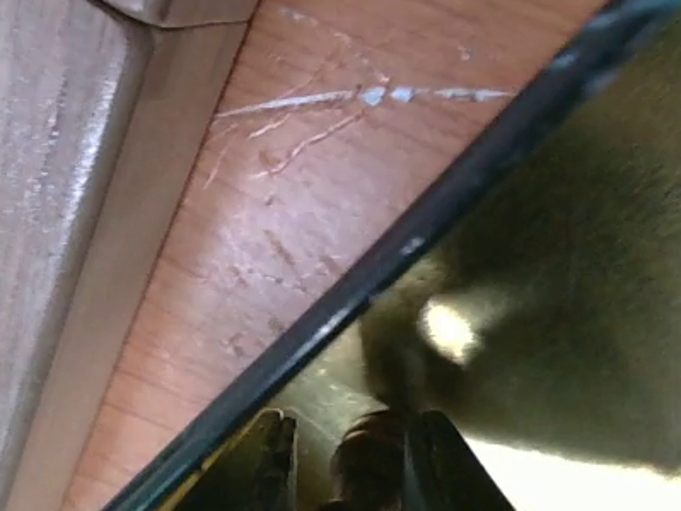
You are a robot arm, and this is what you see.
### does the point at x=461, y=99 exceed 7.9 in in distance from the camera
No.

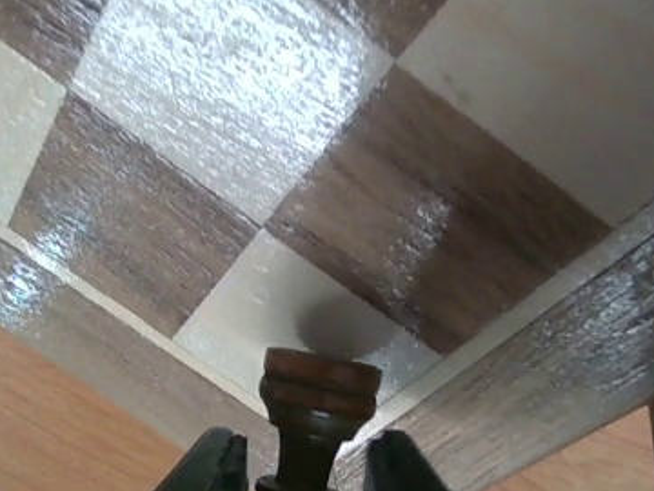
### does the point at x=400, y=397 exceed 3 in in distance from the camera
Yes.

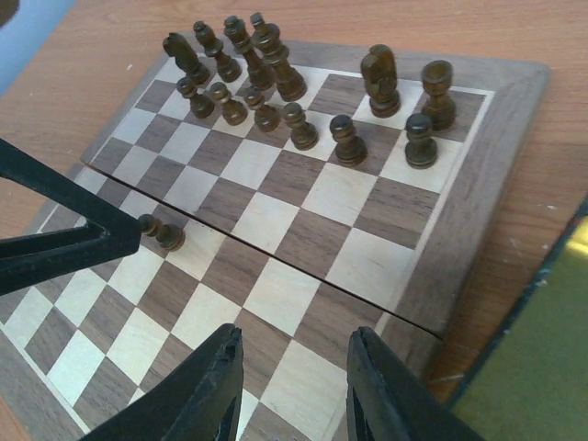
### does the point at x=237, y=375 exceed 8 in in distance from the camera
No.

